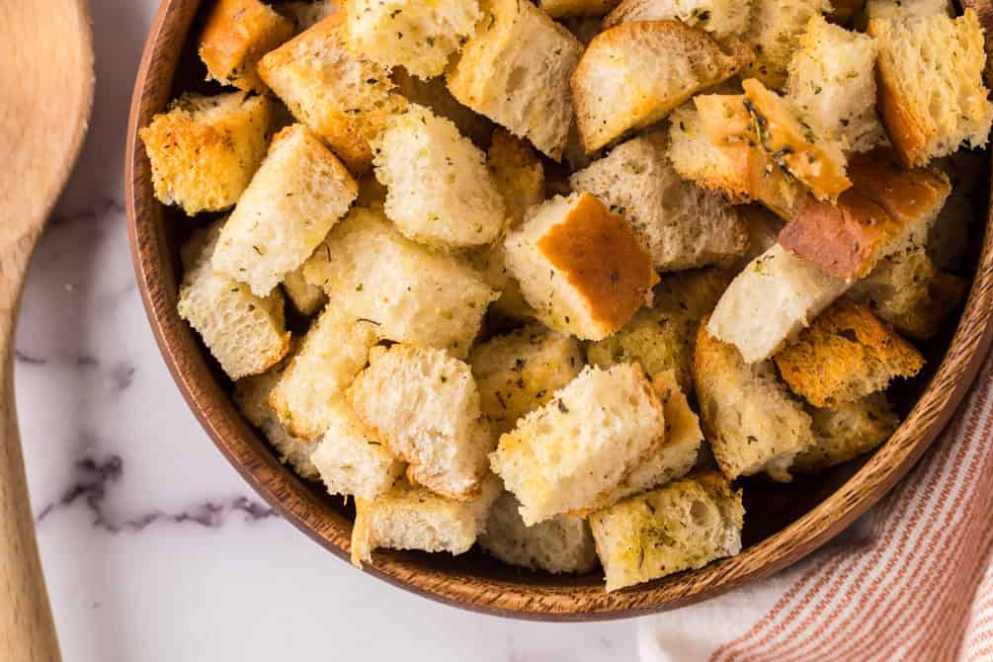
lens-to-toasted bread cube at (580, 442) distance: 18.3 inches.
lens-to-crouton at (285, 210) distance: 19.0 inches.
lens-to-spot at pixel (56, 485) distance: 21.8 inches.
lens-to-spot at pixel (901, 521) distance: 20.0 inches.
